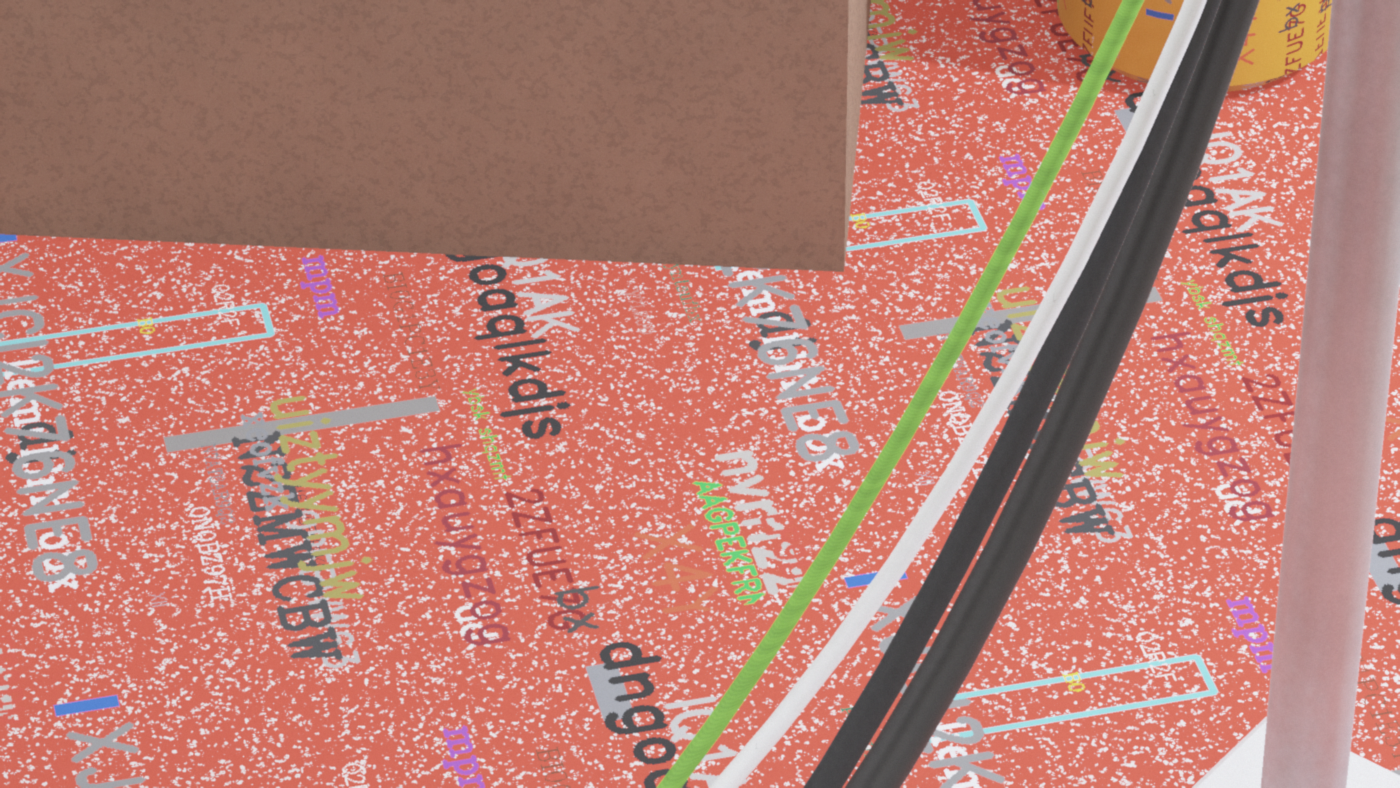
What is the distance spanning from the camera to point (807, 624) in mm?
1107

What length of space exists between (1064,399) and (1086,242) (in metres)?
0.034

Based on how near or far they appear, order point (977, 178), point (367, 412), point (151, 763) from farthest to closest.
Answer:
point (977, 178) > point (367, 412) > point (151, 763)

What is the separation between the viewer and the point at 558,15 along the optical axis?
1176 mm

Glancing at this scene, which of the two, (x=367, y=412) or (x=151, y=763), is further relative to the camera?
(x=367, y=412)

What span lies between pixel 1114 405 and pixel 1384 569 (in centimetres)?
8.7

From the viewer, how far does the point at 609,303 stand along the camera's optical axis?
1.207 metres

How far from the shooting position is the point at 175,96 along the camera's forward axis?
1201 mm

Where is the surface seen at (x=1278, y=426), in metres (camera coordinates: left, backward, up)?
(-0.143, -1.165, -0.008)

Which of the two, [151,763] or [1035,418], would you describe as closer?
[1035,418]

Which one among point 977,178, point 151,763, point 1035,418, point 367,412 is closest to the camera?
point 1035,418

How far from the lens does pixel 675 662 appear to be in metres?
1.097

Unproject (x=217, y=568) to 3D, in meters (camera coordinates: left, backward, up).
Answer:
(0.115, -1.125, -0.042)

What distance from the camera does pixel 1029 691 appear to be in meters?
1.088

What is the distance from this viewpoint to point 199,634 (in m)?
1.106

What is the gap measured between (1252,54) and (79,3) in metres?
0.315

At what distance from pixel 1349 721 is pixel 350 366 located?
0.316 m

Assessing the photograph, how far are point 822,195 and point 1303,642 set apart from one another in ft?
0.921

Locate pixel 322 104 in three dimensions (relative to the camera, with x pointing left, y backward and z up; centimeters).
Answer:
(9.6, -119.9, 7.3)

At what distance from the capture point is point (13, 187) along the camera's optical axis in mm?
1223

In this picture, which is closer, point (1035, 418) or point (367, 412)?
point (1035, 418)

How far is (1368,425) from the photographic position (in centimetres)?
92.4

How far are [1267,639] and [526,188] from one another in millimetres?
234
